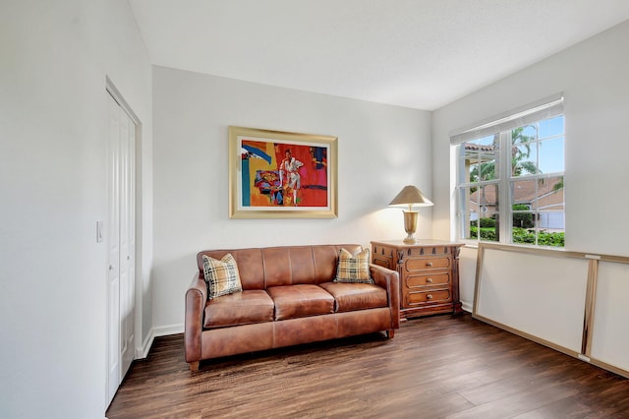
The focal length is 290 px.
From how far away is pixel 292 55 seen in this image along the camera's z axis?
2801 mm

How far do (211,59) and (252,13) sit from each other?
2.76 feet

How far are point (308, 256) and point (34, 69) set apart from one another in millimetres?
2633

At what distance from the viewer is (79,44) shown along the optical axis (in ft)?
4.48

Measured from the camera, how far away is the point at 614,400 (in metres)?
1.91

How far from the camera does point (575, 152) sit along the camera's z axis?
2.64 meters

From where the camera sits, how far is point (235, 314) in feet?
7.80

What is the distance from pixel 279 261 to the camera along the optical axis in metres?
3.15

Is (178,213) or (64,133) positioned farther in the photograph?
(178,213)

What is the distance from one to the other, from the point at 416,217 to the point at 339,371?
2.16 metres

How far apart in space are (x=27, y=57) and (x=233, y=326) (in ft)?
6.72

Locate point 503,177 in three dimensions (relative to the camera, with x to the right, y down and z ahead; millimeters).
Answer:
(2201, -372, 3395)

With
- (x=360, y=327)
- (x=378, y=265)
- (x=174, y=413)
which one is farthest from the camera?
(x=378, y=265)

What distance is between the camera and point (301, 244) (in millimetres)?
3547

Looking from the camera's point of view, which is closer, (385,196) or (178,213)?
(178,213)

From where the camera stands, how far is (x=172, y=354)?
2.56 m

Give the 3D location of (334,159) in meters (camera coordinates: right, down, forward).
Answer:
(0.25, -0.63, 3.68)

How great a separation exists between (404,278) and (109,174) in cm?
296

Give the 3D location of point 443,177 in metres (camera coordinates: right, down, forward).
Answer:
(1.81, -0.45, 4.09)

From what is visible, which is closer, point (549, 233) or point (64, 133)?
point (64, 133)

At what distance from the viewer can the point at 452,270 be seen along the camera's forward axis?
3574mm

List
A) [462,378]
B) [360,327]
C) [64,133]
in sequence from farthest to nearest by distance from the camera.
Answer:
[360,327]
[462,378]
[64,133]

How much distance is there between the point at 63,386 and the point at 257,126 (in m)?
2.75
